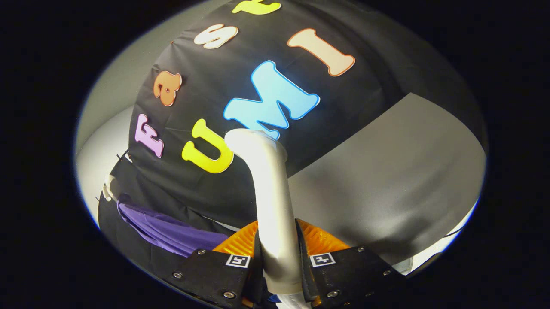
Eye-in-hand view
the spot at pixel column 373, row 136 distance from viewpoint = 26.0 centimeters
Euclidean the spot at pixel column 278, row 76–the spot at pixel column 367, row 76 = 40.8 centimeters
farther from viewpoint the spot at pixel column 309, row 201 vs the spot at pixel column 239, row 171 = the spot at pixel column 239, row 171
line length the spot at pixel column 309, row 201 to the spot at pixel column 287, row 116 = 40.9 centimeters
